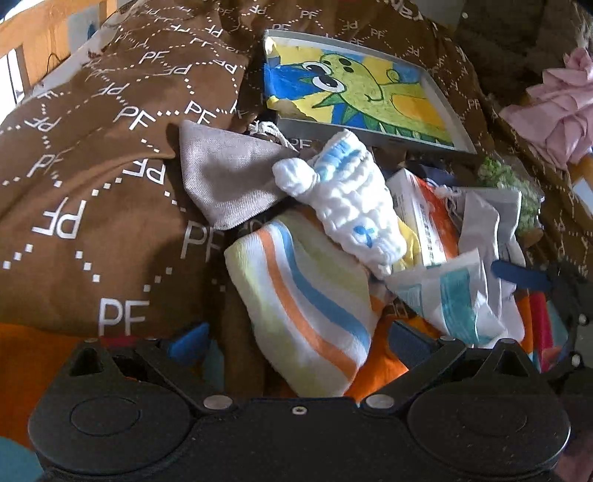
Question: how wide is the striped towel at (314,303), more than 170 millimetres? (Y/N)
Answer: N

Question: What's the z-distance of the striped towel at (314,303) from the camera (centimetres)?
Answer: ~18.2 centimetres

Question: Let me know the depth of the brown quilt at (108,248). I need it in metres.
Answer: ~0.138 metres

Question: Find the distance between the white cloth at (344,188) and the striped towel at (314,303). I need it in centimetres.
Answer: ~8.6 centimetres

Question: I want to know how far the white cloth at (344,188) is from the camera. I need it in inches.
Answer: ~7.8 inches

